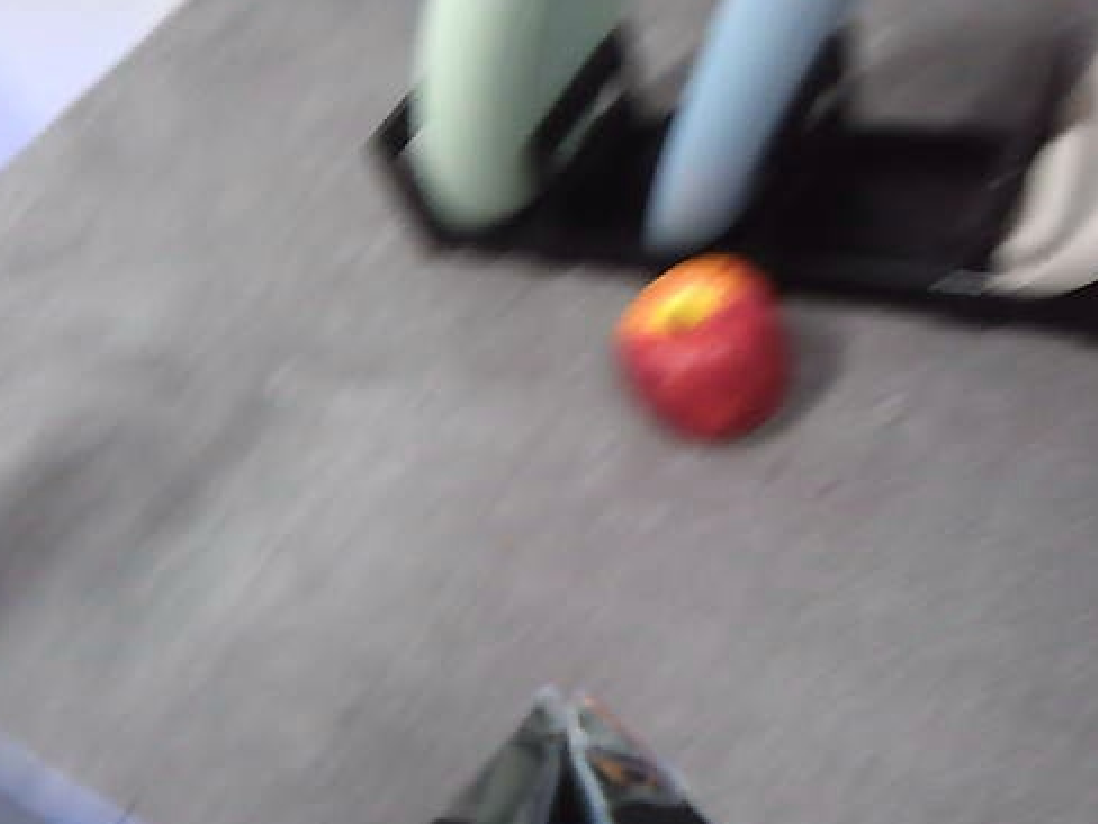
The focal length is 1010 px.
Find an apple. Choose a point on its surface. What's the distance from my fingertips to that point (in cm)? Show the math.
Where the fingertips would meet: at (566, 726), depth: about 13.4 cm
Apple: at (700, 343), depth: about 40.5 cm
Forward = object depth - fingertip depth = 40.5 - 13.4 = 27.1 cm
Right of the fingertips: about 5.4 cm
Down from the fingertips: about -10.1 cm
Total distance = sqrt(forward^2 + right^2 + down^2) = sqrt(27.1^2 + 5.4^2 + (-10.1)^2) = 29.4 cm
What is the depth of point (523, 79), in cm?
46.3
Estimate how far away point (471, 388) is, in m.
0.523
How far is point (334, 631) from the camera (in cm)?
45.6
